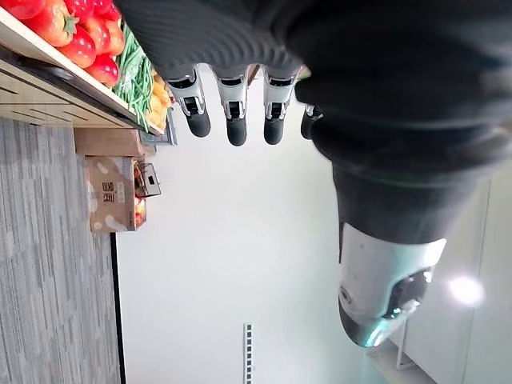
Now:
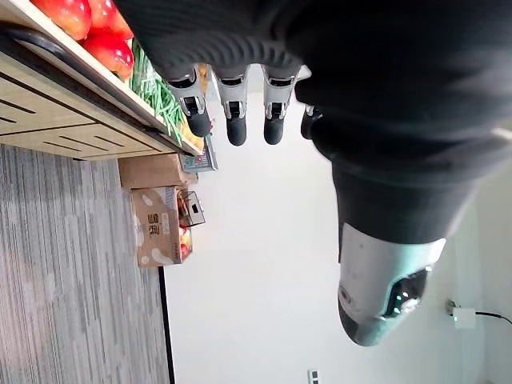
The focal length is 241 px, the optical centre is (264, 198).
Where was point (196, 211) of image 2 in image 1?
[152, 183]
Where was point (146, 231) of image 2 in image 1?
[99, 198]
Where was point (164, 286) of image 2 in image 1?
[115, 250]
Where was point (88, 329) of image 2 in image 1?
[43, 284]
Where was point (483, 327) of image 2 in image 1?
hidden
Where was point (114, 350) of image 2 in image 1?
[66, 305]
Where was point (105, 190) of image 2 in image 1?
[60, 155]
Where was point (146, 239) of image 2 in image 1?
[100, 206]
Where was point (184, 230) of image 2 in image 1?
[139, 200]
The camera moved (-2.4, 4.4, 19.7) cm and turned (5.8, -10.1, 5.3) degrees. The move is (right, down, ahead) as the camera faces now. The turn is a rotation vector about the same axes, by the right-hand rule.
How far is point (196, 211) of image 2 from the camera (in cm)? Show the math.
Same point in image 1: (152, 183)
Lens distortion: small
With the camera's turn undone = (152, 183) rotated by (-5.8, 10.1, -5.3) degrees = (200, 216)
Parallax in y = 216 - 211 = 5 px, too small to triangulate
Depth ≈ 164.1 cm
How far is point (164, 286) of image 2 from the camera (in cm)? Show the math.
Same point in image 1: (115, 250)
Lens distortion: small
With the camera's turn undone = (115, 250) rotated by (-5.8, 10.1, -5.3) degrees = (171, 282)
Parallax in x = 171 - 164 = 7 px, too small to triangulate
Depth ≈ 172.5 cm
